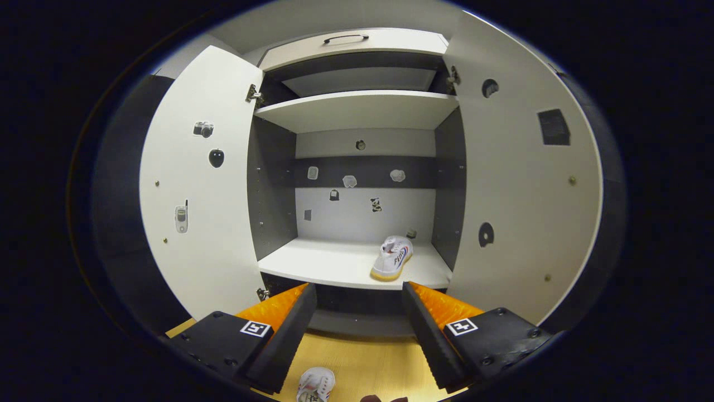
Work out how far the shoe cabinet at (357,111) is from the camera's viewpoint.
16.6 in
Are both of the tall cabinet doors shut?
No, they are open.
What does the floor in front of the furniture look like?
The floor is a light, yellowish colour resembling wood.
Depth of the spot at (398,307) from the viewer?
18.5 in
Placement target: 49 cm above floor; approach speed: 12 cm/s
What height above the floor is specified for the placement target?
The specified placement height is 49 cm above the floor.
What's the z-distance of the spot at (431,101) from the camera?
12.8 in
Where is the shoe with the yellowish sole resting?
On the white cabinet shelf.
